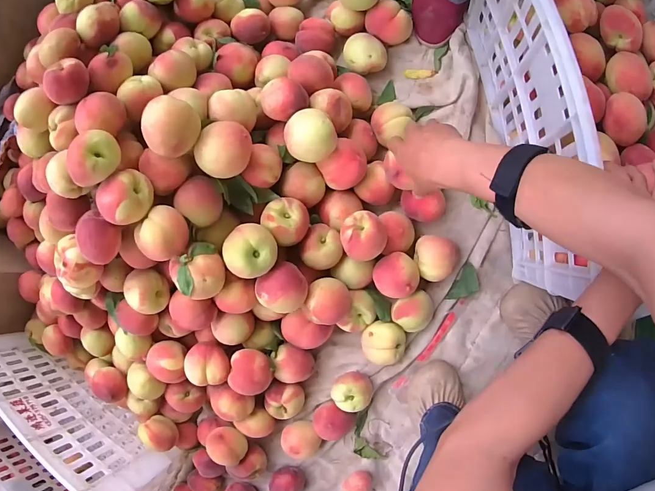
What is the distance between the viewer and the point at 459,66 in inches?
22.21

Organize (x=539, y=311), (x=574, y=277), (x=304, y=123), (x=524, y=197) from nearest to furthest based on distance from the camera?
1. (x=524, y=197)
2. (x=574, y=277)
3. (x=304, y=123)
4. (x=539, y=311)

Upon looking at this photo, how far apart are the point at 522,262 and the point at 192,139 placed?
525mm

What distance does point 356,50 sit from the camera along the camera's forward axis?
0.56m

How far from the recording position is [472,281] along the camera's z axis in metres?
0.58

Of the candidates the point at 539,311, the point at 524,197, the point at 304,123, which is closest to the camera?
the point at 524,197

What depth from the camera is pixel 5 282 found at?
581mm

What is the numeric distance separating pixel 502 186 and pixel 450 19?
1.561 feet

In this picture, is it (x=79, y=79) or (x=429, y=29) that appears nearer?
(x=79, y=79)

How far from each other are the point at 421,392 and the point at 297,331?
0.23 m

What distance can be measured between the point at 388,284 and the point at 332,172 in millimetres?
180

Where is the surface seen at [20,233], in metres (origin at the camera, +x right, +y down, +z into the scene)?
(-0.643, -0.009, 0.602)

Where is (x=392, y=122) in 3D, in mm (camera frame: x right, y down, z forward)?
(103, -184, 549)

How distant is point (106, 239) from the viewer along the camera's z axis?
16.27 inches

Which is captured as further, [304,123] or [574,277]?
[304,123]

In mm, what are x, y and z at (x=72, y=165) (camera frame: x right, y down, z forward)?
(-292, -88, 355)

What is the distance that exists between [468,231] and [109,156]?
21.24 inches

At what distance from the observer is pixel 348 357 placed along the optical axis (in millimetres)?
621

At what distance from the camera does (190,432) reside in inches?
25.34

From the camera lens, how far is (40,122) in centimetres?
39.7

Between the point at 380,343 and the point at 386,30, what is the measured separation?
507 millimetres

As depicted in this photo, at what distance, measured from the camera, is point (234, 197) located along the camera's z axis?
501mm

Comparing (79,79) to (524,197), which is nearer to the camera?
(524,197)
